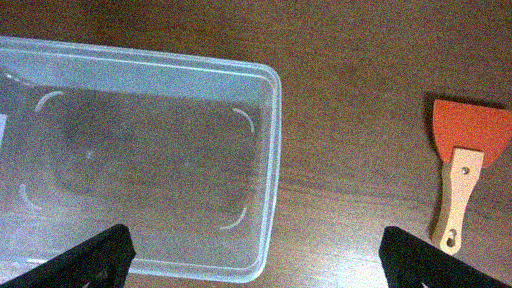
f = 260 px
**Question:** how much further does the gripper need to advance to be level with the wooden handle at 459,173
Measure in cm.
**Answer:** 19.2

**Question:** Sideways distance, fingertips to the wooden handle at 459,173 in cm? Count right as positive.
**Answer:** 24.2

